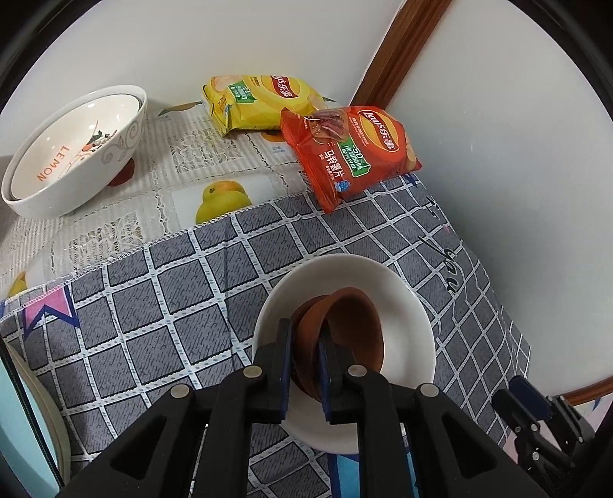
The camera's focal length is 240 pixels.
From where this photo was taken, how far away is the yellow crisp packet near [261, 104]?
(A) 11.0cm (B) 23.0cm (C) 47.8cm
=> B
i need the depth for the brown saucer near [353, 333]
(A) 55.1cm (B) 7.3cm (C) 28.1cm (D) 14.4cm
=> D
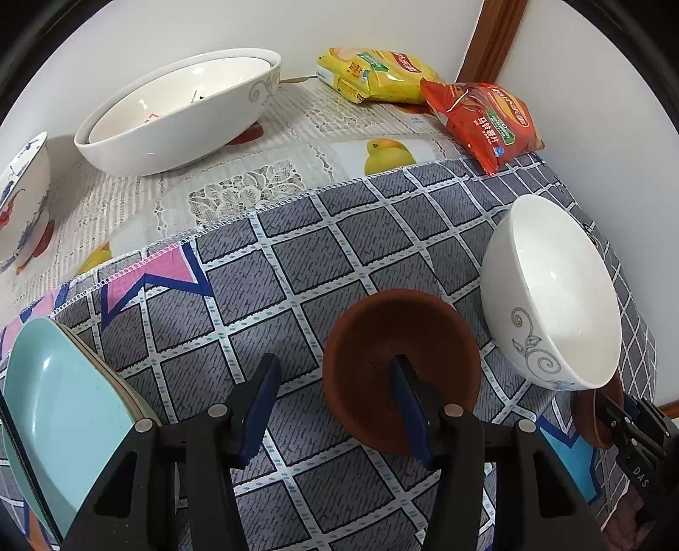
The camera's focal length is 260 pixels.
From where this photo was taken, how far away is the white bowl near [547, 296]?
(A) 14.2cm (B) 8.8cm (C) 5.5cm (D) 3.4cm
=> A
i need the depth for the point at [257, 186]
(A) 16.3cm (B) 5.0cm (C) 29.2cm (D) 9.1cm
=> A
